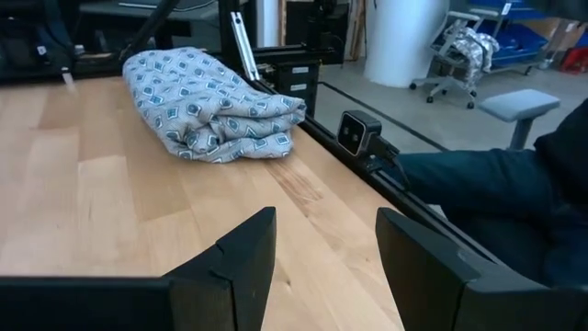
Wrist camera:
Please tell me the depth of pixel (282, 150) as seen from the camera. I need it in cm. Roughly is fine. 36 cm
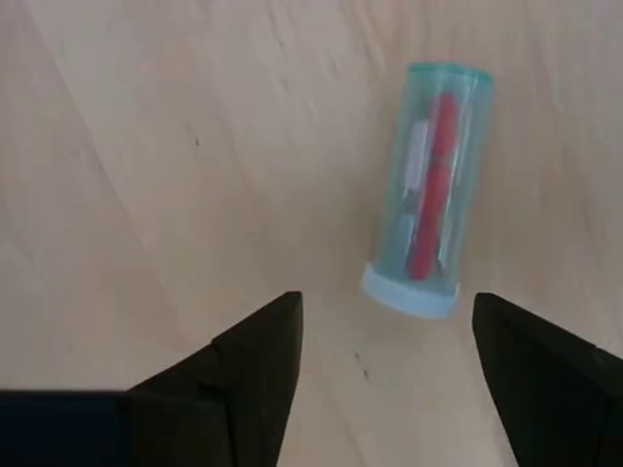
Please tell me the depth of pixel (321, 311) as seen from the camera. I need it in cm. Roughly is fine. 14 cm
